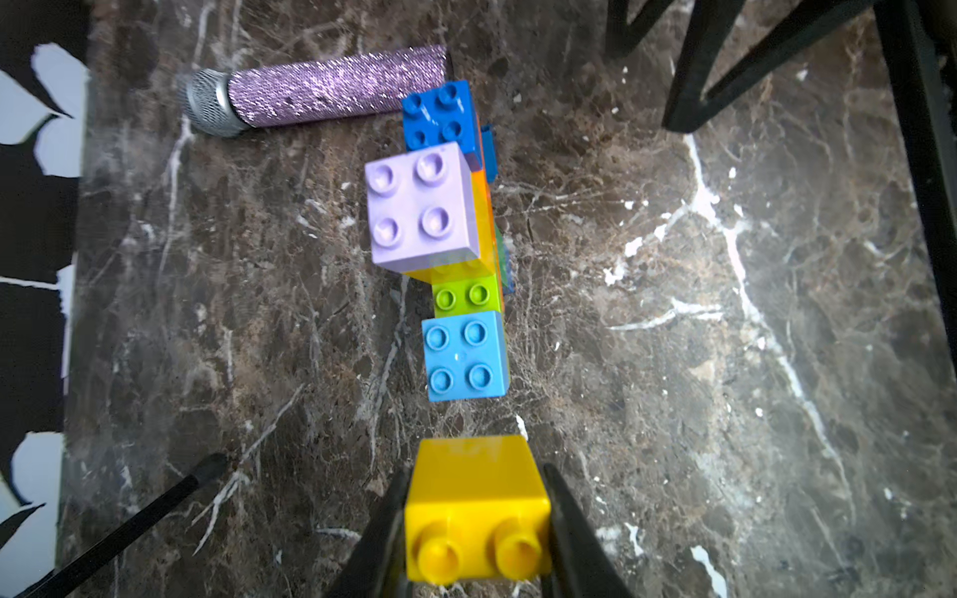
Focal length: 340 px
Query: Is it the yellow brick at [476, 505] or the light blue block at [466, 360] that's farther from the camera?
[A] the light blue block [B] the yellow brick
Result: A
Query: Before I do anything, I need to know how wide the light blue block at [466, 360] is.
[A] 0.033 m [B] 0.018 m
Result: A
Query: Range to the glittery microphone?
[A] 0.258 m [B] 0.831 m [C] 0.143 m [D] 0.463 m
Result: A
